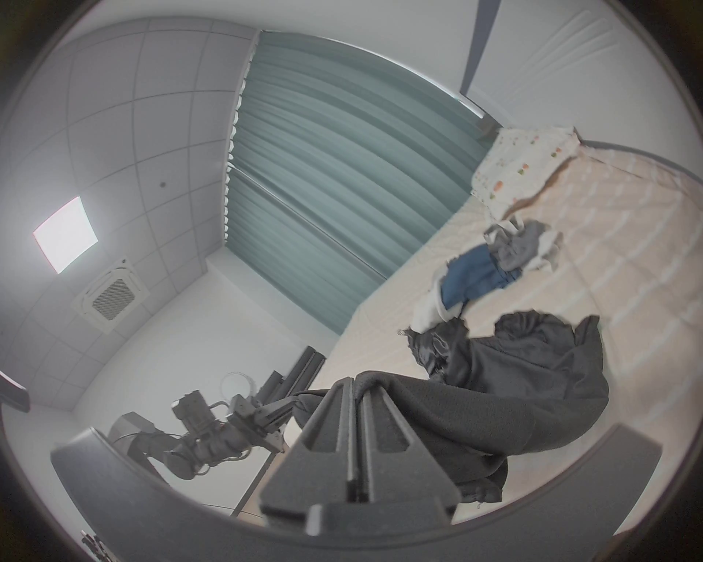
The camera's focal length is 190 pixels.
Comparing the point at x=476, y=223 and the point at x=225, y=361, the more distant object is the point at x=225, y=361.
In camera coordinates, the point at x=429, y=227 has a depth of 1.58 m.
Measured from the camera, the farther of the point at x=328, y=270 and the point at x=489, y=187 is the point at x=328, y=270.
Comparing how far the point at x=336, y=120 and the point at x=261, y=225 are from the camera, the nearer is the point at x=336, y=120.
